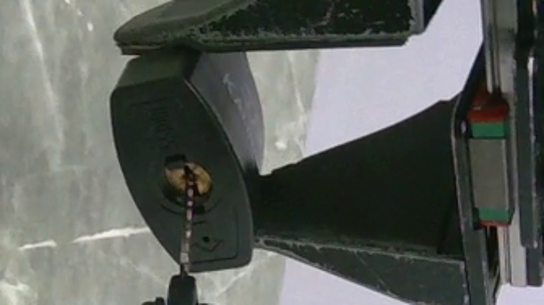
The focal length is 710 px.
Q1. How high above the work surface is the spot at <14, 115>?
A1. It's 0.000 m up.

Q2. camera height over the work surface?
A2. The camera is at 0.189 m.

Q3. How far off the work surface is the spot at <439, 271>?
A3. Its height is 0.176 m.

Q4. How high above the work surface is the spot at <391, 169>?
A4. Its height is 0.156 m.

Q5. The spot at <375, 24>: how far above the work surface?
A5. Its height is 0.157 m.

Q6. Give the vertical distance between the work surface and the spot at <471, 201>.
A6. It's 0.181 m up.

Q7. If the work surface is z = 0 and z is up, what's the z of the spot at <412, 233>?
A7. It's 0.168 m up.

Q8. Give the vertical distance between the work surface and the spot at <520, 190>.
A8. It's 0.190 m up.

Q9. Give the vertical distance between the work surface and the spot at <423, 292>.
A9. Its height is 0.173 m.

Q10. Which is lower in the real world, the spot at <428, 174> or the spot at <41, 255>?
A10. It's the spot at <41, 255>.

